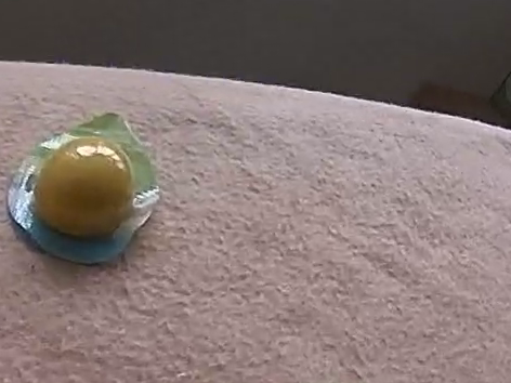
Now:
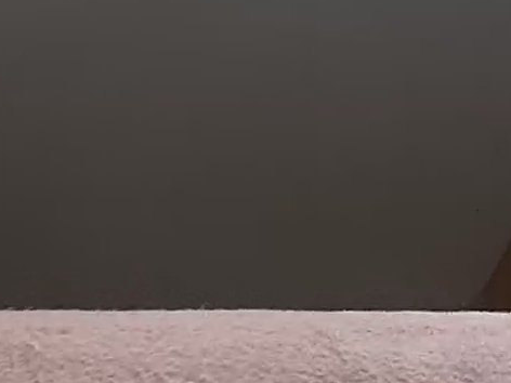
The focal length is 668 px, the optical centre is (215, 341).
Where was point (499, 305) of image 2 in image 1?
hidden
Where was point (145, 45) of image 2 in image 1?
out of view
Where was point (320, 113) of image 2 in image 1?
out of view
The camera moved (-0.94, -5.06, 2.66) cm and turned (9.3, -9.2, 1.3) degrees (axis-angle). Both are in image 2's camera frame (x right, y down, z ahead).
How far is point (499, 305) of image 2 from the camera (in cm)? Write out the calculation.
Match in image 1: hidden, so can't triangulate
Depth ≈ 89.3 cm
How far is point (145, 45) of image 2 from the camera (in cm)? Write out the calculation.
Match in image 1: out of view, so can't triangulate
Depth ≈ 54.6 cm
